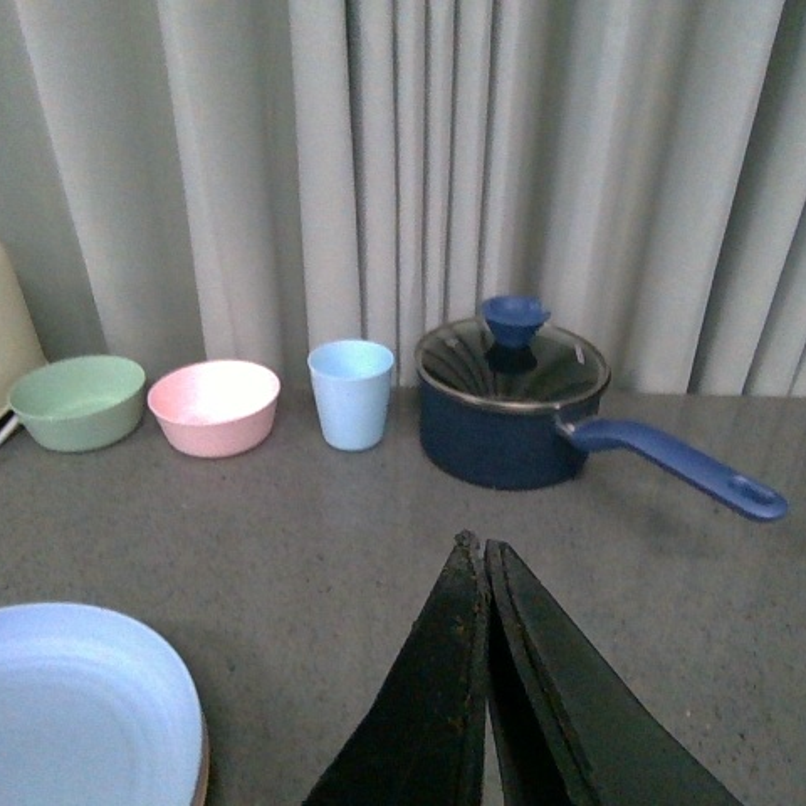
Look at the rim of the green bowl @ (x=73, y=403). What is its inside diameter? ~119 mm
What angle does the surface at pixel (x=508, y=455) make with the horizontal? ~89°
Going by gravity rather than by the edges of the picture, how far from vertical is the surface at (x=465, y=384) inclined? ~88°
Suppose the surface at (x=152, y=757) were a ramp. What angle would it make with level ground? ~22°
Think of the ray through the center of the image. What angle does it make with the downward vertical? ~60°
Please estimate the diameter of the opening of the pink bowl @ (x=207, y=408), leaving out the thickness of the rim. ~116 mm
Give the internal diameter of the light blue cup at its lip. ~73 mm
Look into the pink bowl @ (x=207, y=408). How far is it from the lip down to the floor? ~37 mm
